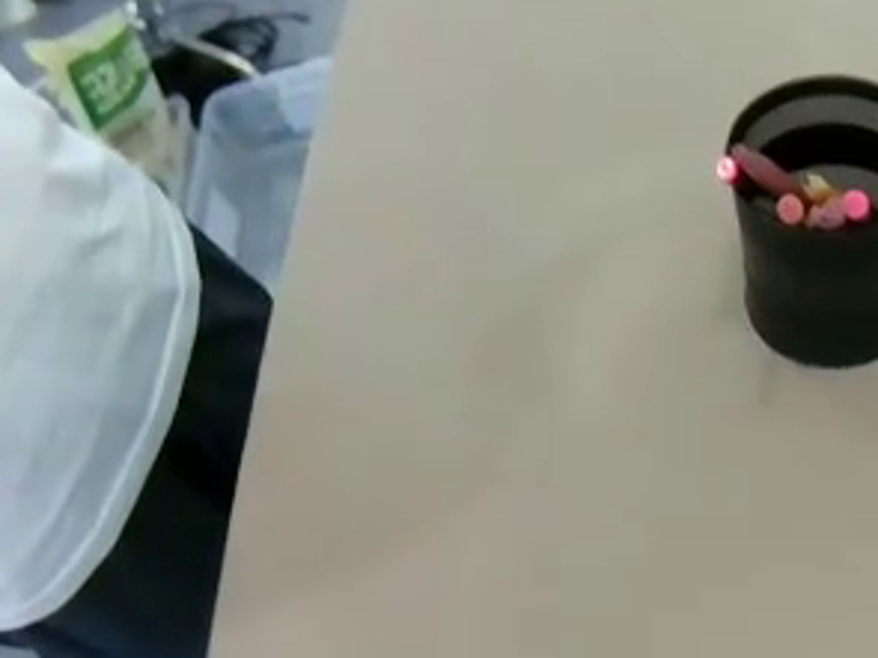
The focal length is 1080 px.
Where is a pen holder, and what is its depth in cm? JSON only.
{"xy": [834, 296], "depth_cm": 42.1}
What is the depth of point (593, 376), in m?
0.495
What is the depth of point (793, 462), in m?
0.454
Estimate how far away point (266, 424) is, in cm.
52.5
